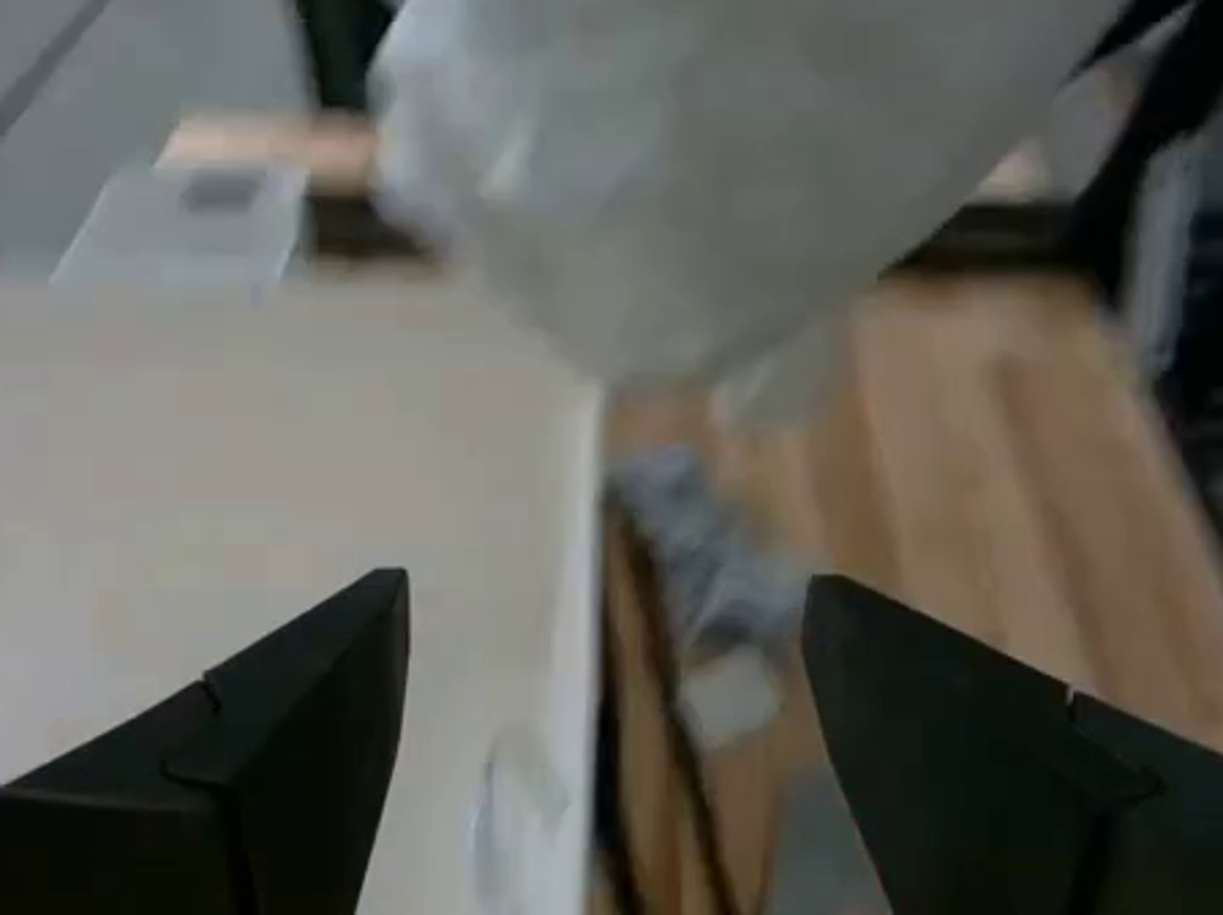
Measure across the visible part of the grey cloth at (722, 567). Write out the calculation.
Actual size ≈ 11.8 cm
Edge pixels: (672, 448), (754, 641)
Apparent size = √((754 − 672)² + (641 − 448)²) = 210 px
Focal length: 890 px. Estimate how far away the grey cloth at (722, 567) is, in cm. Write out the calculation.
Depth = focal length × actual size ÷ apparent size = 890 × 11.8 ÷ 210 = 50.0 cm
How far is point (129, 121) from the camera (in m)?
2.397
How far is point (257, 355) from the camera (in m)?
0.359
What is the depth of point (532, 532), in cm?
41.9
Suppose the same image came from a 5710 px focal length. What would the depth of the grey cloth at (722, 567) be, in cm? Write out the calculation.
Depth = focal length × actual size ÷ apparent size = 5710 × 11.8 ÷ 210 = 320.8 cm
